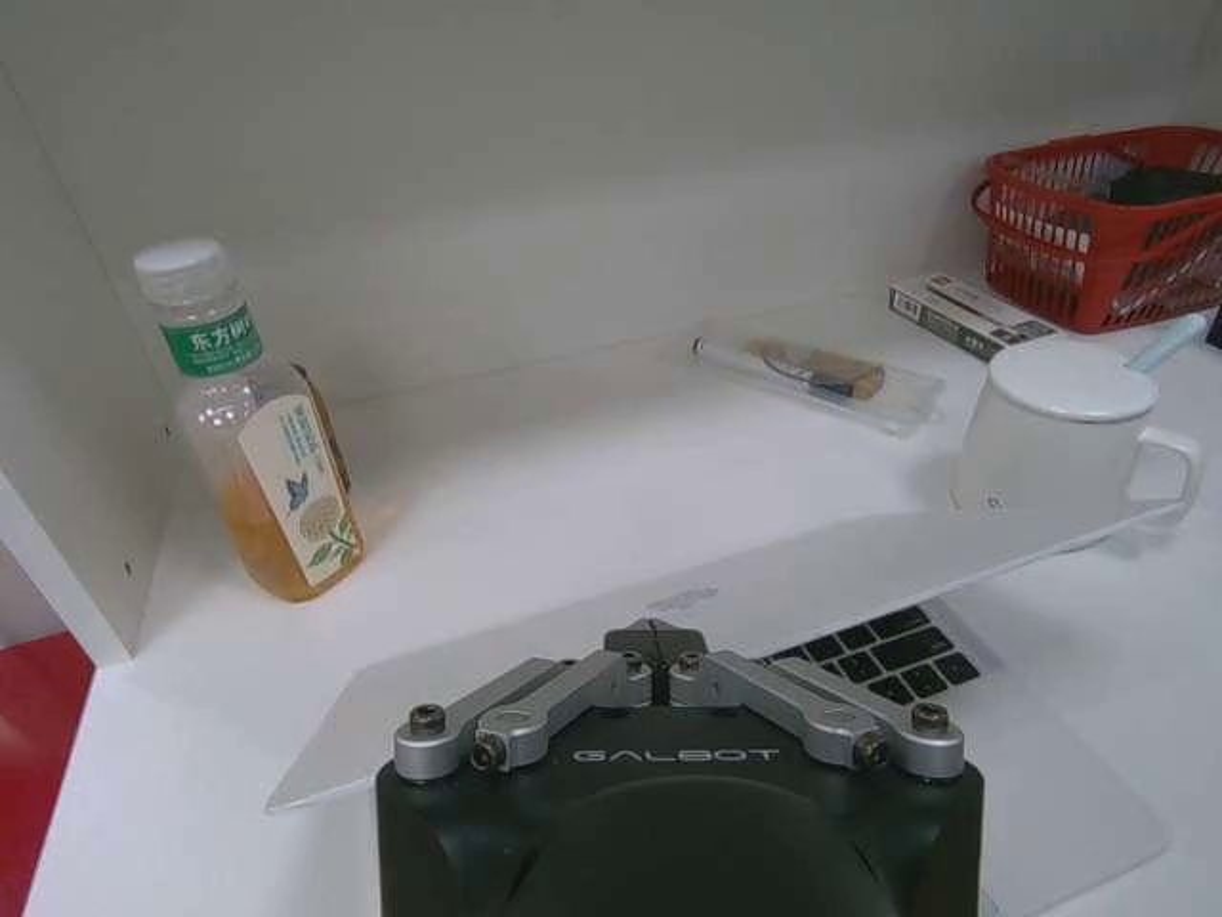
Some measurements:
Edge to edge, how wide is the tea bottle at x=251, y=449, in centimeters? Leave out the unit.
6.6
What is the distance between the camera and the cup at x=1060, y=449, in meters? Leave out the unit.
0.398
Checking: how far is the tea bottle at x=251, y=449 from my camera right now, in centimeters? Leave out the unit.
38.0
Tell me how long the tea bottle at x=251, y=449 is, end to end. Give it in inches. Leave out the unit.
8.0
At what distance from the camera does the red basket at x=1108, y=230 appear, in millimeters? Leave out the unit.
574
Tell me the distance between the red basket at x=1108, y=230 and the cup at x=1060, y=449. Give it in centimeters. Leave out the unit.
28.5
